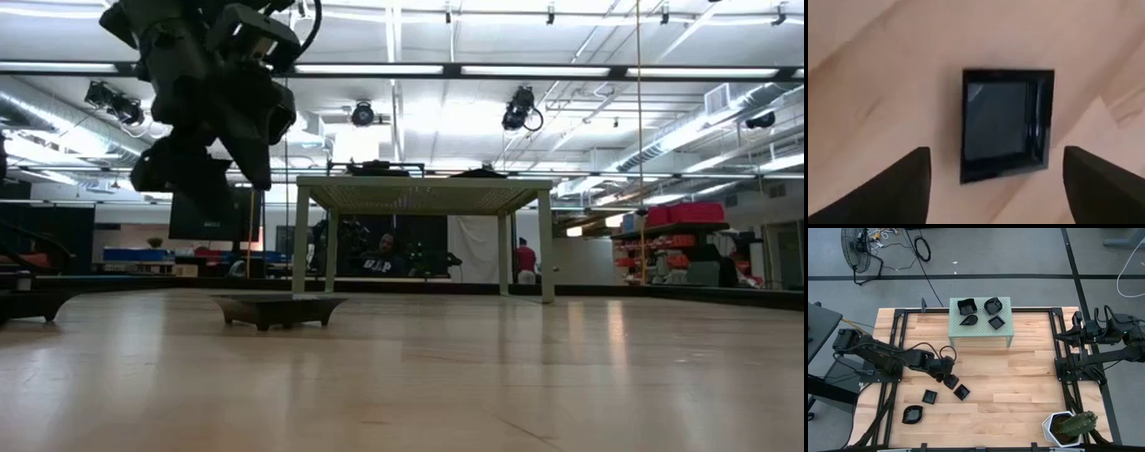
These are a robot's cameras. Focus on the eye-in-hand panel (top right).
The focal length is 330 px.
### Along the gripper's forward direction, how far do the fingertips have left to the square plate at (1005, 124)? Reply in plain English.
The remaining forward travel before the fingers are even with the square plate at (1005, 124) is 8.6 centimetres.

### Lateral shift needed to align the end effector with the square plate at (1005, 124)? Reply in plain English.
The side offset from the fingertips to the square plate at (1005, 124) works out to 1.1 centimetres to the right.

